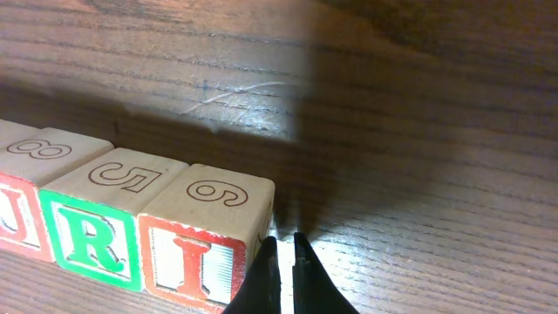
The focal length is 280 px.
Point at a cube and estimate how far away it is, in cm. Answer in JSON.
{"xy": [93, 201], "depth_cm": 7.4}
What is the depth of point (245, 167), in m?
0.094
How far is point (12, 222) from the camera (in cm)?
8.4
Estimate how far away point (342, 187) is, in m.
0.089
